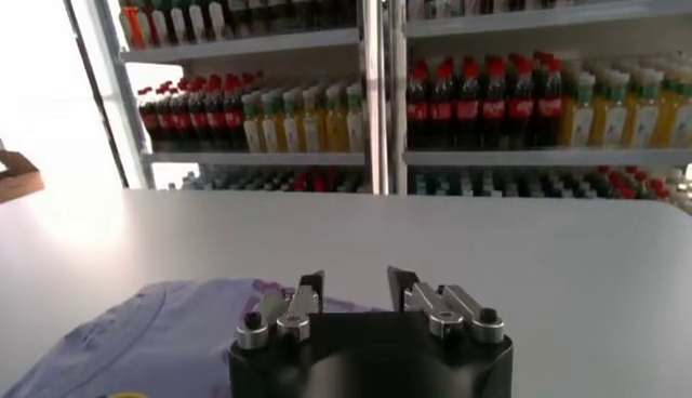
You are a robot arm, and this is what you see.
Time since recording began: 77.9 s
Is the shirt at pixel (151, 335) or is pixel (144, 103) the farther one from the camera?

Pixel (144, 103) sits farther back.

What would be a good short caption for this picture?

Robot gripper over a table near stocked drink shelves

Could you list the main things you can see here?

Gripper, white table, crumpled fabric, shelves of bottled drinks

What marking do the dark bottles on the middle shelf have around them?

They have red labels wrapped around them.

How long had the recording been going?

77.9 s

